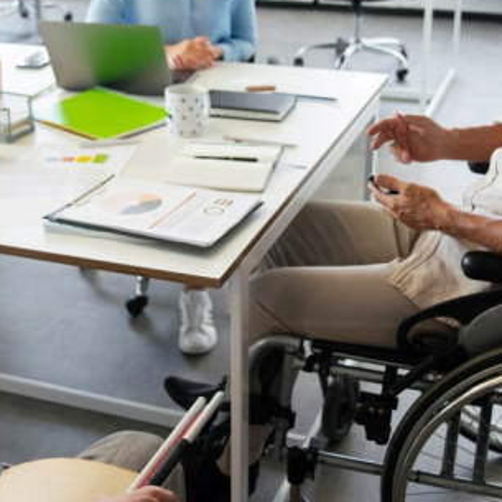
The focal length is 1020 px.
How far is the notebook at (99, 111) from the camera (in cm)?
240.0
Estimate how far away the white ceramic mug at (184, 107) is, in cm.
226.6
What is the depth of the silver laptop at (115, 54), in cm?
248.4
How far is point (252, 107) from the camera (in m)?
2.422
